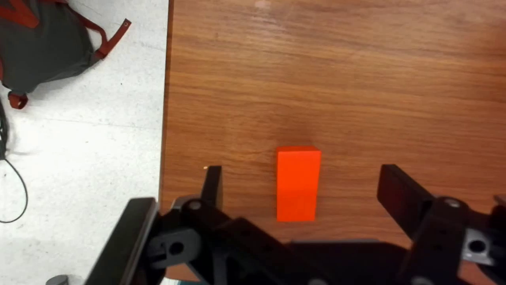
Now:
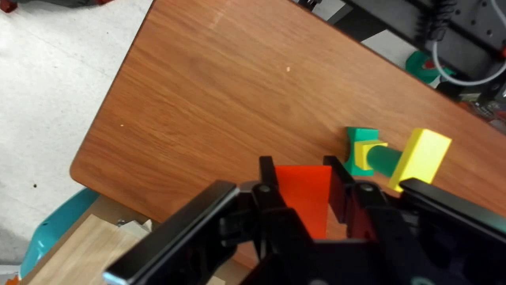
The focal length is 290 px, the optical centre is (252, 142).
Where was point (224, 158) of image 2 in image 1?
[384, 150]
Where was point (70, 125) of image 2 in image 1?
[125, 194]
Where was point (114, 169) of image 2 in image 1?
hidden
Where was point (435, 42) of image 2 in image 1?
out of view
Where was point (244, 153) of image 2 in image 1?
[414, 129]
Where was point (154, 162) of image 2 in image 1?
[275, 202]
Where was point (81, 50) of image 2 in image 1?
[103, 114]
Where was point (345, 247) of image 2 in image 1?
on the gripper
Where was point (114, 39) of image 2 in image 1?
[130, 87]
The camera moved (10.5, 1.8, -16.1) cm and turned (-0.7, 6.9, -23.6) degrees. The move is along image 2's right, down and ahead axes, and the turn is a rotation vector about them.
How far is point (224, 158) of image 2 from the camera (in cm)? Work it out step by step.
Match in image 1: (384, 150)
Lens distortion: small
Without the rotation = (384, 150) rotated by (0.7, -6.9, 23.6) degrees = (332, 189)
Parallax in x = 332 - 224 = 108 px
Pixels from centre = 332 - 252 = 80 px
Depth = (focal length * move right - pixels from centre * move ahead) / parallax = (290 * 10.5 - 80 * (-16.1)) / 108 = (3045 - (-1288)) / 108 = 4333 / 108 = 40.1 cm
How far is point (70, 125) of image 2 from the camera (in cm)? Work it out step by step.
Match in image 1: (125, 194)
Lens distortion: small
Without the rotation = (125, 194) rotated by (0.7, -6.9, 23.6) degrees = (71, 128)
Parallax in y = 128 - 125 = 3 px, too small to triangulate
Estimated depth: about 111.9 cm
